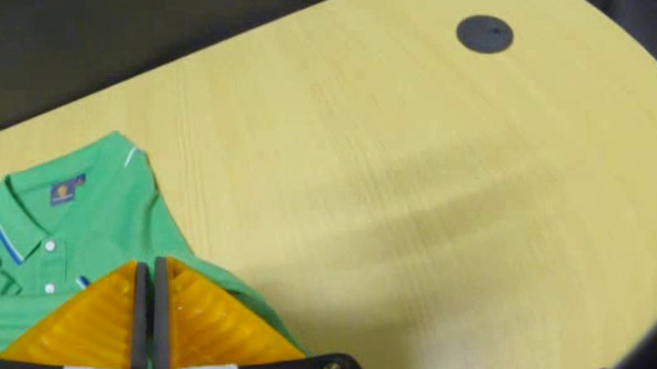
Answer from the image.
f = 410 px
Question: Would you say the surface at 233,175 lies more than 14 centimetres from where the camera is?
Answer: yes

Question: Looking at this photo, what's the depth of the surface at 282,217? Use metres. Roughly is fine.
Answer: around 0.28 metres

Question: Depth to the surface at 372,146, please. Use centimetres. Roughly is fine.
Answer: around 30 centimetres

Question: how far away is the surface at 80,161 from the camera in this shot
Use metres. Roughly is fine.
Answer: around 0.33 metres

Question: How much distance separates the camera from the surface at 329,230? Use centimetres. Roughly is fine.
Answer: around 27 centimetres

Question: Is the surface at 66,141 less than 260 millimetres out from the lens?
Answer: no

